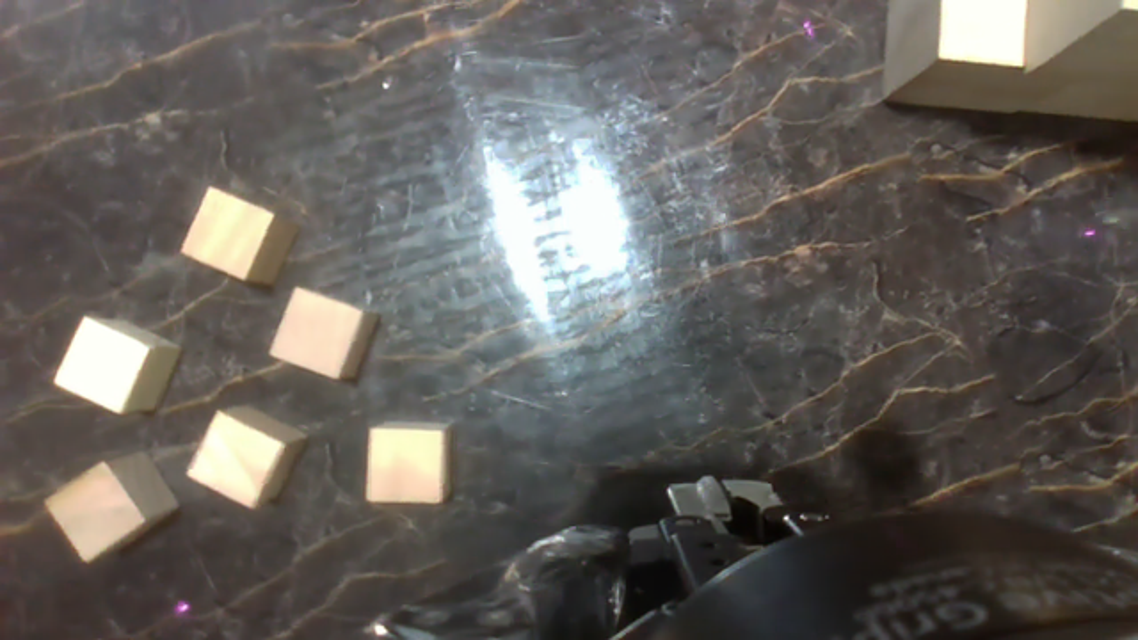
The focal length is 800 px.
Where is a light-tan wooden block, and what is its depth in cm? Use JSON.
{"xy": [116, 500], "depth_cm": 32.8}
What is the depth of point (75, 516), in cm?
32.7
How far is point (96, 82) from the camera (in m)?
0.362
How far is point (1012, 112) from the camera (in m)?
0.366
